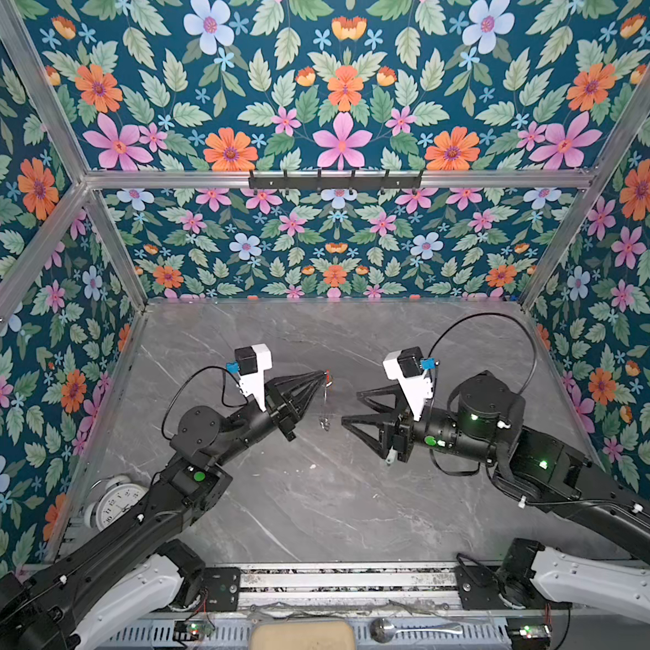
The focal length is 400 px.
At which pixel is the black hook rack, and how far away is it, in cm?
(354, 182), 94.0 cm
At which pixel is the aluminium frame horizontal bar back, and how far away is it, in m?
(94, 181), 0.945 m
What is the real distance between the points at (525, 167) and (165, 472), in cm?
99.0
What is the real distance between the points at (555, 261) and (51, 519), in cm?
140.0
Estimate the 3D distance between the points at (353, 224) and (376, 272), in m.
0.182
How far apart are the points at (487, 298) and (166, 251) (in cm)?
97.6
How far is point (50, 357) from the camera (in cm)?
86.9
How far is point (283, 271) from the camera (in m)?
1.193
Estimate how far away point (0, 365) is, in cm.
73.7
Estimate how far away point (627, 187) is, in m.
0.888
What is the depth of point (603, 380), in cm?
95.9
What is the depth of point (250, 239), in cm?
110.9
